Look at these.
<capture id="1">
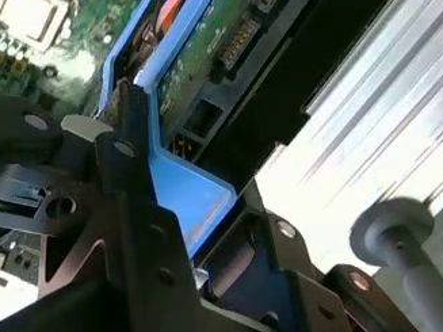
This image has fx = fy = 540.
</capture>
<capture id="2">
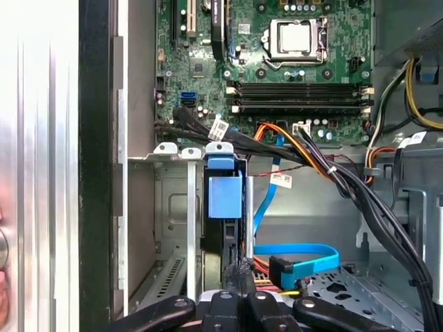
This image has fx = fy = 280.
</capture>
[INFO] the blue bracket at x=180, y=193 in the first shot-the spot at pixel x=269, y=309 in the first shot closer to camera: the spot at pixel x=269, y=309 in the first shot
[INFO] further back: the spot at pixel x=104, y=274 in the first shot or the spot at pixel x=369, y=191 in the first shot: the spot at pixel x=369, y=191 in the first shot
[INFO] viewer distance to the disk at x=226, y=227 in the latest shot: 7 inches
